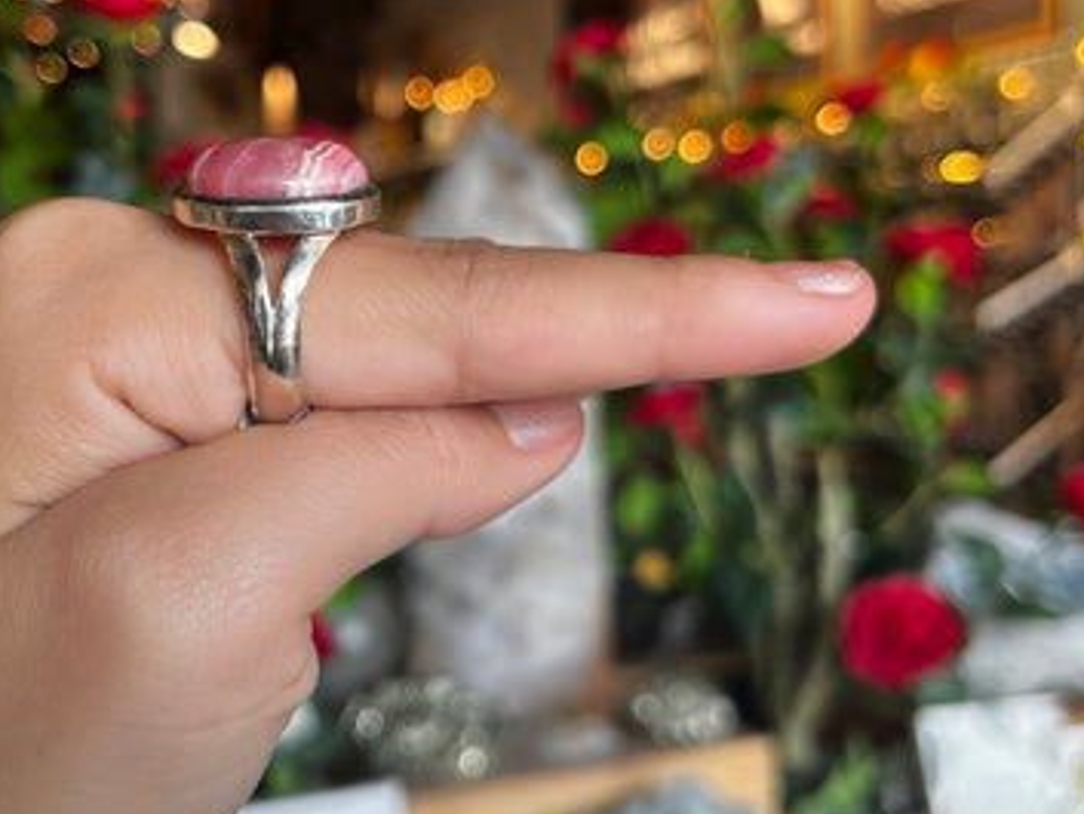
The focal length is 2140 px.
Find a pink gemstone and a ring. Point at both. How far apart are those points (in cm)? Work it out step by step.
Pink gemstone: at (277, 170), depth ~ 21.2 cm
Ring: at (287, 213), depth ~ 21.0 cm
Offset in the image plane ~ 0.5 cm
Depth offset = 21.2 - 21.0 = 0.2 cm
Straight-line distance = sqrt(offset in the image plane**2 + depth offset**2) = sqrt(0.5**2 + 0.2**2) = 0.5 cm
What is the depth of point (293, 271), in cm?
21.5
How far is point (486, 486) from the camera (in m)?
0.214
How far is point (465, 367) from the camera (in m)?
0.216
